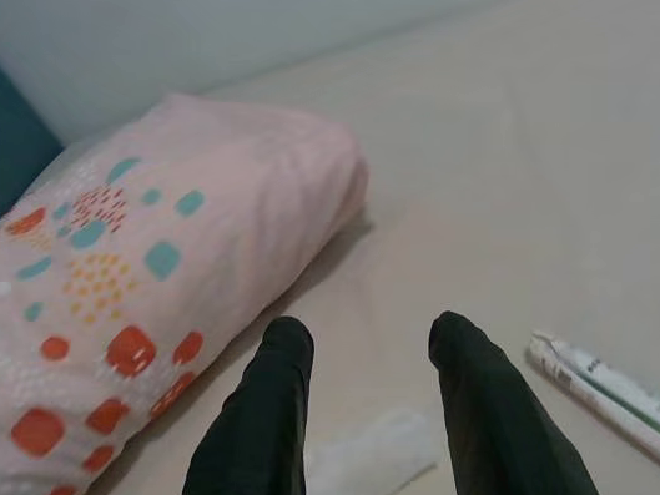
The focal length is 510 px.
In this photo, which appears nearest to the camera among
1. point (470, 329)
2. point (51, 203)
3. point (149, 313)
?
point (470, 329)

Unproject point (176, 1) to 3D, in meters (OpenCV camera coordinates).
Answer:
(-0.262, -0.420, 0.877)

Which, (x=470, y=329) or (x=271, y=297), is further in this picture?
(x=271, y=297)

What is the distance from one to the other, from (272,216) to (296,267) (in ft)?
0.181

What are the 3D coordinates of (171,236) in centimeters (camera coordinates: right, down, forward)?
(-11.9, -0.8, 38.1)

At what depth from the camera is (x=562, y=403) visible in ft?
1.027

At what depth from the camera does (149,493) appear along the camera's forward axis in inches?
14.66

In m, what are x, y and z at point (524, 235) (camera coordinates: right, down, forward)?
(0.165, -0.010, 0.429)

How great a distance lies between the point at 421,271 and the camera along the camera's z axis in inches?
17.36

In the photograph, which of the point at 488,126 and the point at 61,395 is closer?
the point at 61,395

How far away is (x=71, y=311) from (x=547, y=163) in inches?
16.91

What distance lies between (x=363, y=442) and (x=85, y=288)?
0.224 metres

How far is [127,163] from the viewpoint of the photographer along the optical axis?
439 millimetres

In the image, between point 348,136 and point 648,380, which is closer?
point 648,380

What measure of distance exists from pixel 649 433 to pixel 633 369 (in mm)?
45

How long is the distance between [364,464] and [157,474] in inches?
6.56

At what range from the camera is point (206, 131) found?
0.460m

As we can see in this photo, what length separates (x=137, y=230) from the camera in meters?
0.384

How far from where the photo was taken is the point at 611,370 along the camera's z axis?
309mm

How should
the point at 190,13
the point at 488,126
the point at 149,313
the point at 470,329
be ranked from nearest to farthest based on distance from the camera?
the point at 470,329
the point at 149,313
the point at 488,126
the point at 190,13

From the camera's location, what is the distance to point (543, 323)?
358 mm

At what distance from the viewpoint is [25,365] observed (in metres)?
0.342
